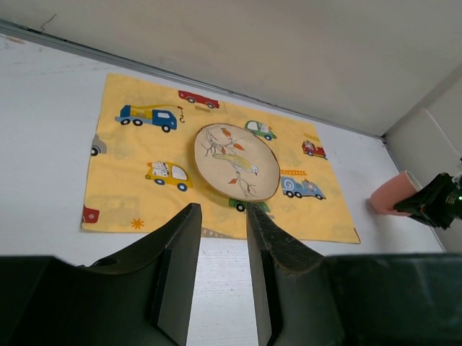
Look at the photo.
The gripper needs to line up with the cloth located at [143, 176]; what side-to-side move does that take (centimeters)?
left by 14.9cm
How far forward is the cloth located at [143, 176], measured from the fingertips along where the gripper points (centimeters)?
22.8cm
